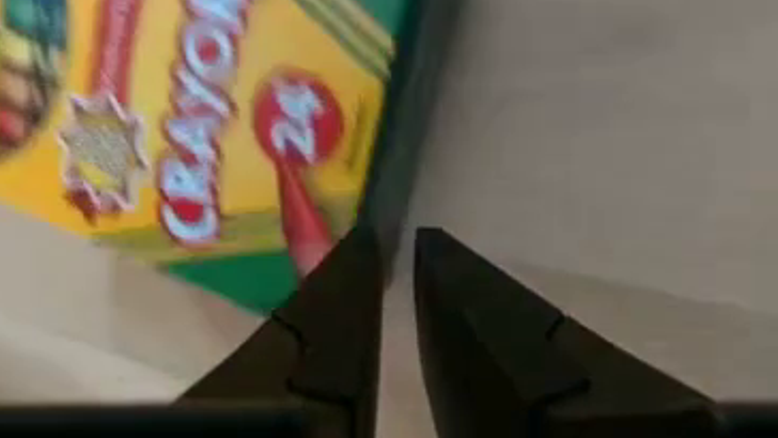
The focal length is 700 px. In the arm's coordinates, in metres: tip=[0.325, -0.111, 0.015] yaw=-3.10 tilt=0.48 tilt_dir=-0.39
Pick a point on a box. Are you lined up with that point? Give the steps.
Box: at (199, 16)
Where the gripper would land: (455, 215)
Gap right in the picture: about -0.034 m
Gap up in the picture: about 0.037 m
Picture right, in the arm's axes = (cos(yaw), sin(yaw)) = (cos(-3.10), sin(-3.10)) = (-0.999, -0.042)
Picture up, in the arm's axes = (-sin(yaw), cos(yaw)) = (0.042, -0.999)
Move = gap right * picture right + gap up * picture up = -0.034 * (-0.999, -0.042) + 0.037 * (0.042, -0.999) = (0.036, -0.036) m
Target = tip + move = (0.325, -0.111) + (0.036, -0.036) = (0.361, -0.147) m
Distance to move = sqrt(0.036^2 + (-0.036)^2) = 0.051 m
Lined up (within 0.02 m)? 0.051 >= 0.02, so no
